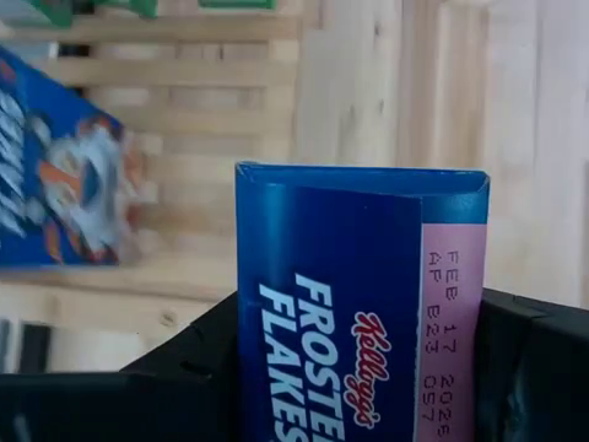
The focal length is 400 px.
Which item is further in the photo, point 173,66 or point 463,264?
point 173,66

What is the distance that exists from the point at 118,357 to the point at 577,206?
1.563 ft

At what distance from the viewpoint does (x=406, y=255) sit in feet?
0.21

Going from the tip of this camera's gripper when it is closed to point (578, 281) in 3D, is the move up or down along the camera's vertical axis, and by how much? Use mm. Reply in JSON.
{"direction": "down", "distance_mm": 33}

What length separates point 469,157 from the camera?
0.37 m

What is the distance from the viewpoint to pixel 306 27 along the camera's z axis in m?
0.41

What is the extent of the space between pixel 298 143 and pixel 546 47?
25.0 cm

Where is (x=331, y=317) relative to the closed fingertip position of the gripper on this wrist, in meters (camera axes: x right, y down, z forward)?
(-0.005, -0.004, -0.044)

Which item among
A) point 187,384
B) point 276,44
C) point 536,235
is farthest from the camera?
point 276,44

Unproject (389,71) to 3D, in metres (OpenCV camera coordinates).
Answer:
(0.094, -0.147, 0.391)

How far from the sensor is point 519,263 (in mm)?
353

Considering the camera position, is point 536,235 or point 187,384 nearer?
point 187,384

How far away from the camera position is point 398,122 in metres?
0.39

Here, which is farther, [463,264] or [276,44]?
[276,44]

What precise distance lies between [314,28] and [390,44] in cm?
8.0

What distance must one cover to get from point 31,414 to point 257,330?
36mm

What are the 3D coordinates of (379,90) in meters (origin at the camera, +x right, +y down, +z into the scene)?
(0.084, -0.129, 0.391)

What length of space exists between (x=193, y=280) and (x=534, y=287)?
321 millimetres

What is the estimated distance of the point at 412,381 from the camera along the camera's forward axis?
2.56 inches

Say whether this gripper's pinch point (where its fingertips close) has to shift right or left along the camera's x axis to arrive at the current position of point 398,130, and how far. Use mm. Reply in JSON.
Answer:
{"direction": "right", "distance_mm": 89}

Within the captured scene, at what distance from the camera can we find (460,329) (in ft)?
0.22

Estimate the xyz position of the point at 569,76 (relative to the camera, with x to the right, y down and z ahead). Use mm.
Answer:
(255, -134, 363)

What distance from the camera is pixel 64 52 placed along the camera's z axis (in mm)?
456

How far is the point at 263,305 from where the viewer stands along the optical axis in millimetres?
68

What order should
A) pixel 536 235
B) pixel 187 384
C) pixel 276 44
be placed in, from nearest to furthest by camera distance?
pixel 187 384 → pixel 536 235 → pixel 276 44

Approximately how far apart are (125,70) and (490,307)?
46.9cm

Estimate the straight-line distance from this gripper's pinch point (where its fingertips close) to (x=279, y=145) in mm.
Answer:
309
